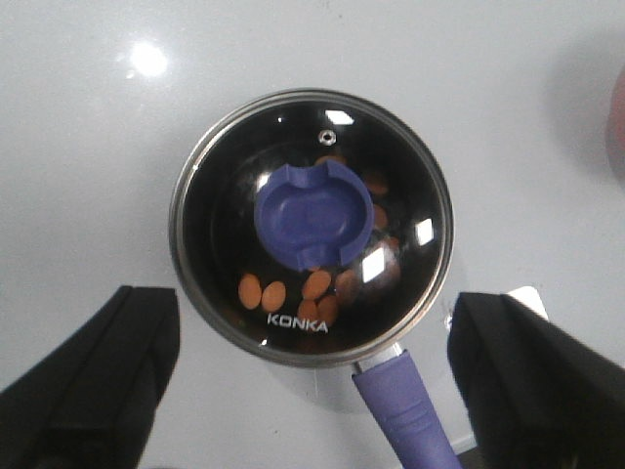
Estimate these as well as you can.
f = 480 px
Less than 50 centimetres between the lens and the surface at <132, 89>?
yes
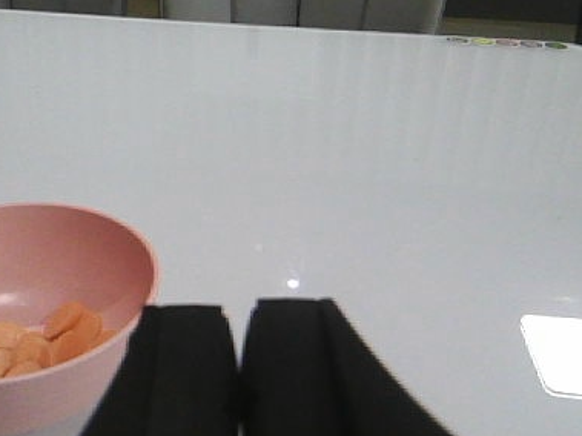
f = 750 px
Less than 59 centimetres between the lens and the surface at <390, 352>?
yes
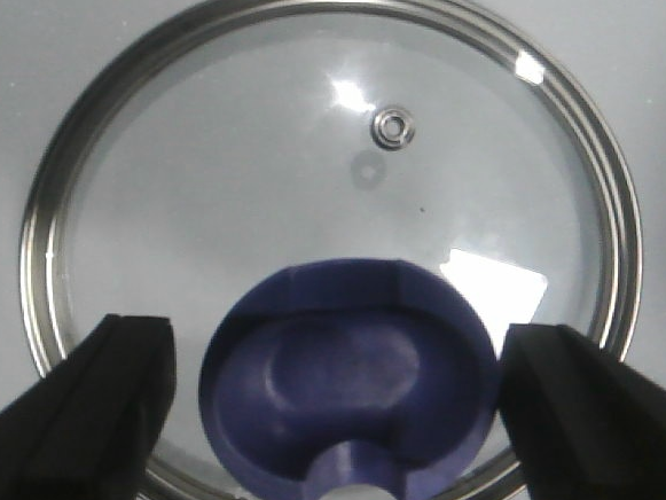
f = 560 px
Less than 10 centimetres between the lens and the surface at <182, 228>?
no
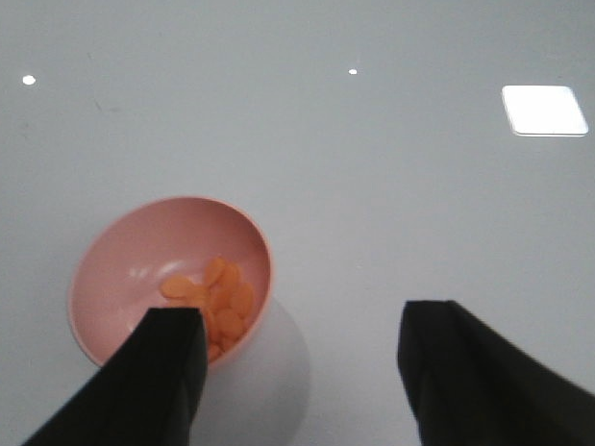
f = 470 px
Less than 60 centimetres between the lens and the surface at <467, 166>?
yes
